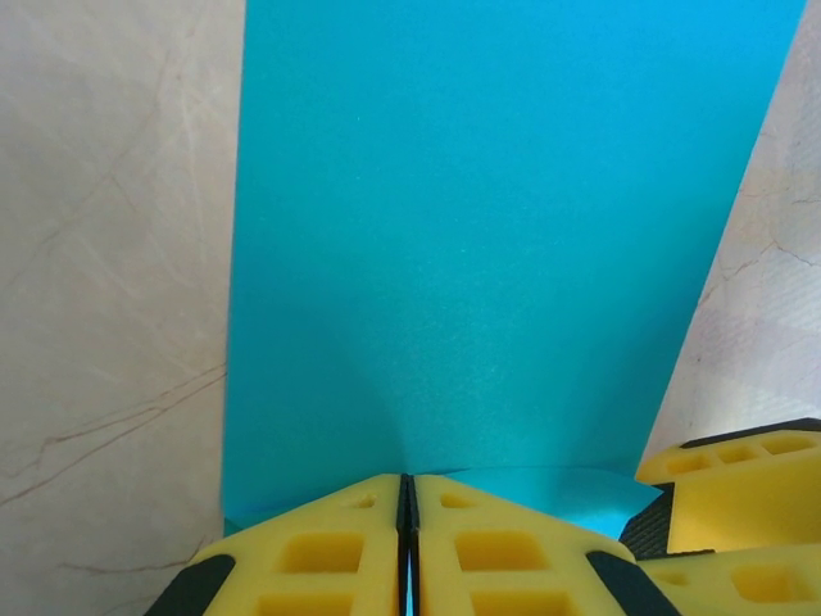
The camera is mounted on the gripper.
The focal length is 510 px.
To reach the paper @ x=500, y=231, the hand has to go right.
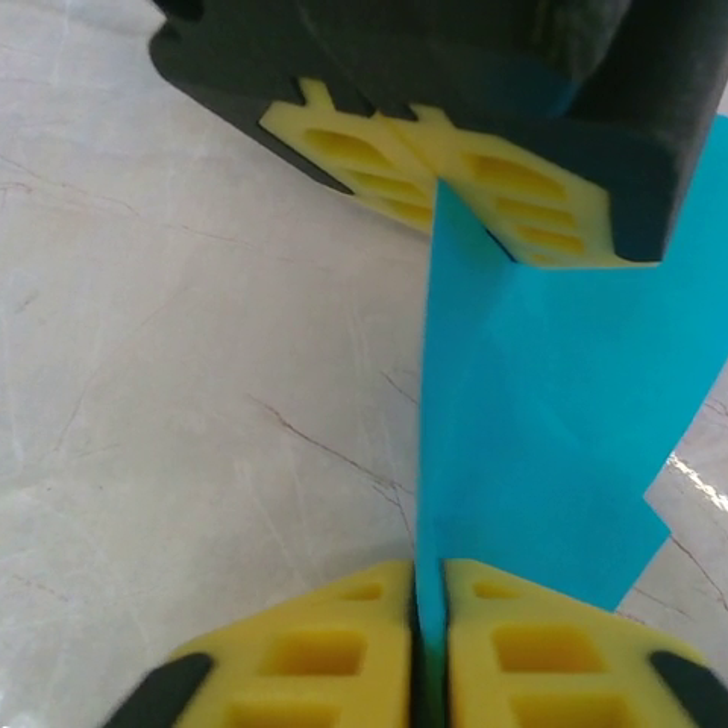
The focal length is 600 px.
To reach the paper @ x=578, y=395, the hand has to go right.
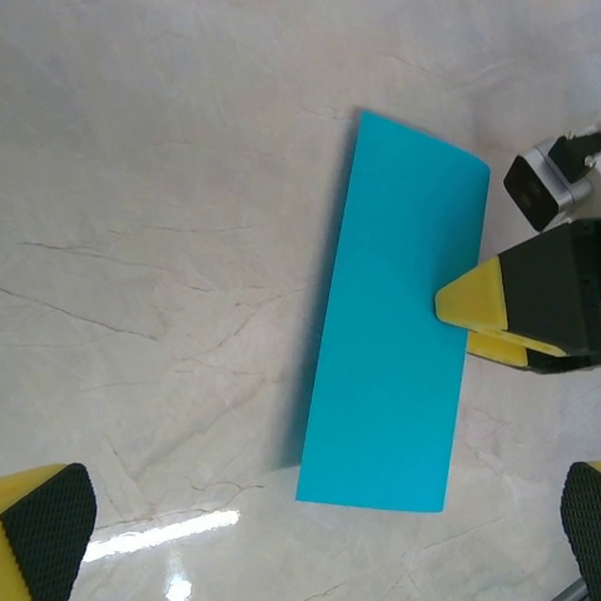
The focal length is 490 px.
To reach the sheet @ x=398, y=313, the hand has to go right.
